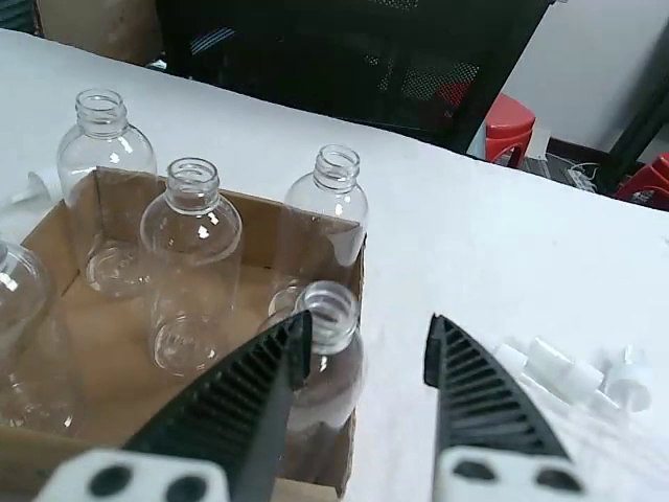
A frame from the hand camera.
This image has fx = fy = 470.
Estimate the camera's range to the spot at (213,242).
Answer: 8.5 inches
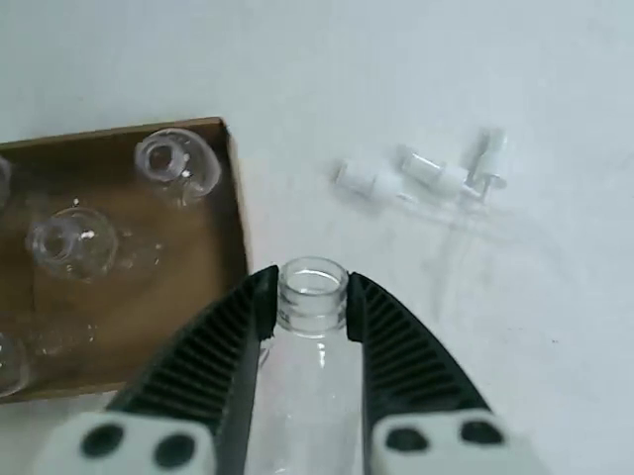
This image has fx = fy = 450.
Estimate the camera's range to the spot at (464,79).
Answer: 13.6 inches
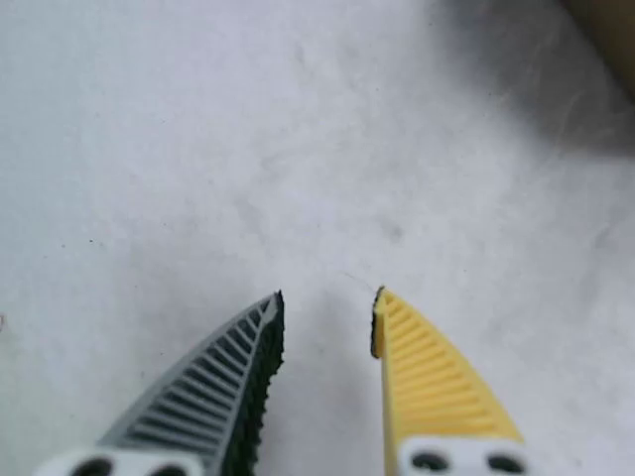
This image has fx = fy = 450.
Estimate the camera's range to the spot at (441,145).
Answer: 7.3 inches
